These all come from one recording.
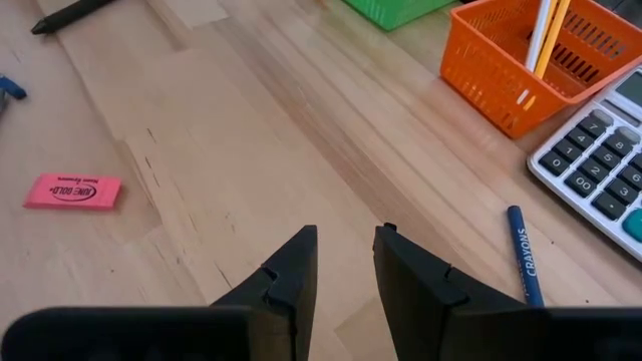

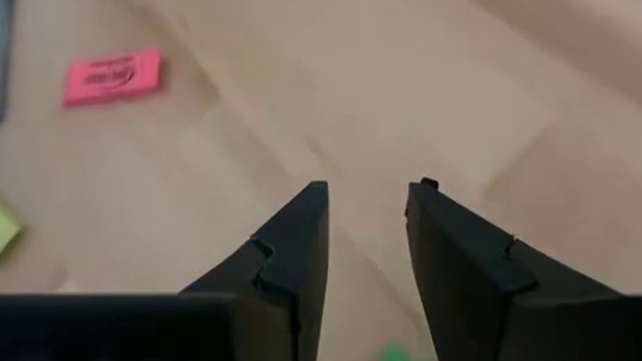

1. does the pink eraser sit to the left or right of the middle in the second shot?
Left
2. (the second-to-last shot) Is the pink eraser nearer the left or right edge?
Left
